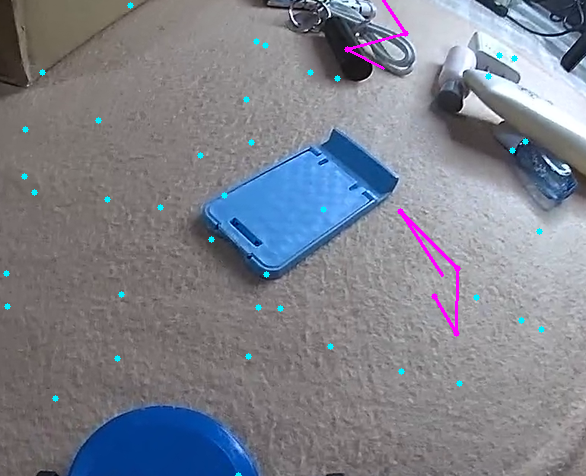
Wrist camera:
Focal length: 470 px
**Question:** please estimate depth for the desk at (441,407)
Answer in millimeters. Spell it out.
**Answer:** one hundred forty-five millimetres

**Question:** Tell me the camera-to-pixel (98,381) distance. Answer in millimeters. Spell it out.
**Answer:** one hundred twenty-one millimetres

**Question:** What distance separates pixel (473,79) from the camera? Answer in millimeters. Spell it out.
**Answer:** two hundred forty-five millimetres

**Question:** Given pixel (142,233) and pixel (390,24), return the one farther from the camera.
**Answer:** pixel (390,24)

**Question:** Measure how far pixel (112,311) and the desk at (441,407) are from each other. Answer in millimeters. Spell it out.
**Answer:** one hundred twelve millimetres

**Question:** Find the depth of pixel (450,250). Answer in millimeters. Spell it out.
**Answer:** one hundred ninety millimetres

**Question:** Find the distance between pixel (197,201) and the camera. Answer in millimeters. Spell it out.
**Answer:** one hundred seventy millimetres

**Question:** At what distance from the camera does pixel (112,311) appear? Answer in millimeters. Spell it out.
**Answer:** one hundred thirty-six millimetres

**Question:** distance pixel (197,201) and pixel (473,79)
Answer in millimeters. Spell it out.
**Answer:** one hundred seventy-seven millimetres

